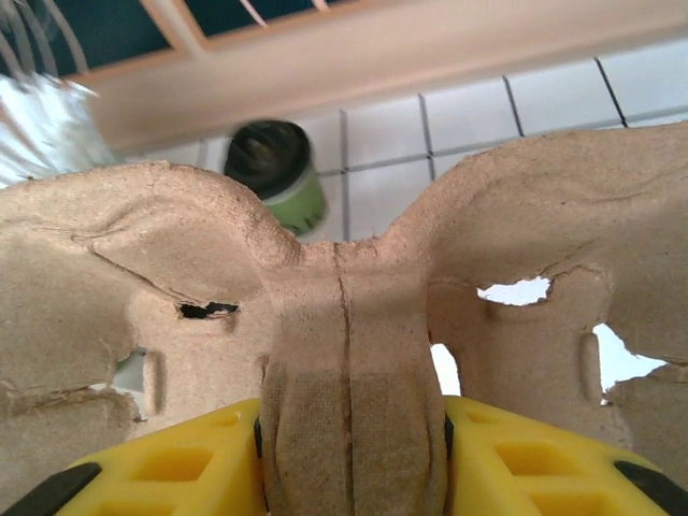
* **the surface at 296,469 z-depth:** 0.071 m
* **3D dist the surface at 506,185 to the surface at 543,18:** 0.518 m
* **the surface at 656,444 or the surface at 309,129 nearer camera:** The surface at 656,444
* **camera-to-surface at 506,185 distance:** 0.079 m
